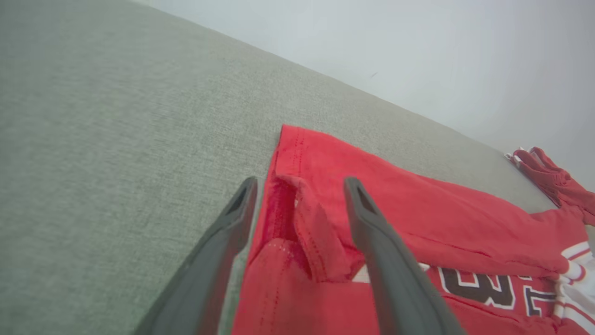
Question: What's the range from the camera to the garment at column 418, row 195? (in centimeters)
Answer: Approx. 18.9 centimeters.

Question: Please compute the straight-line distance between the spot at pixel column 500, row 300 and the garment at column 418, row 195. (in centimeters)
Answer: Approx. 10.8 centimeters.

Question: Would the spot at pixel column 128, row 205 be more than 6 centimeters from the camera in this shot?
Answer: Yes.

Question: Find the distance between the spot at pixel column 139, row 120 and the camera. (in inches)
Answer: Approx. 6.1 inches.

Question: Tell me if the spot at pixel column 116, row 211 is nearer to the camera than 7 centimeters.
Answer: No.

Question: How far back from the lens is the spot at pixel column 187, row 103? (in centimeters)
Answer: Approx. 18.4 centimeters.

